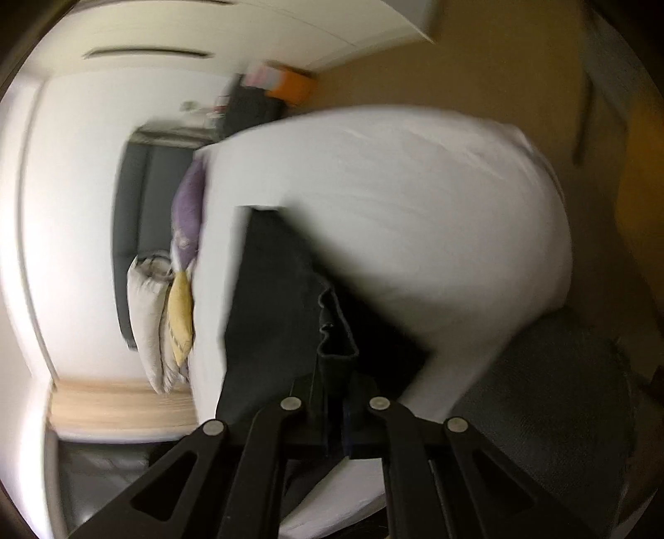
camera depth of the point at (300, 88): 1.271 m
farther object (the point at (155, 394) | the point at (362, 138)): the point at (155, 394)
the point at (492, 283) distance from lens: 0.108 m
